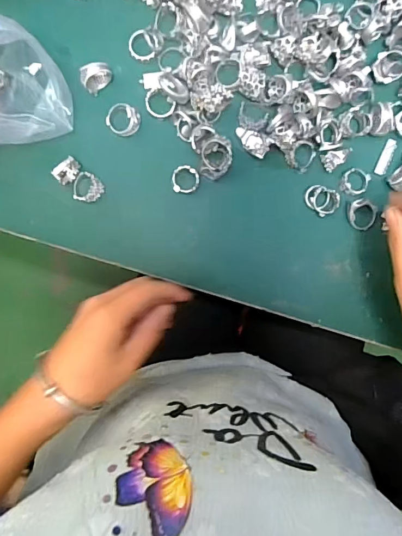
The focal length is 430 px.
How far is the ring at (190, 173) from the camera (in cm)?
34.8
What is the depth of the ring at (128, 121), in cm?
34.4
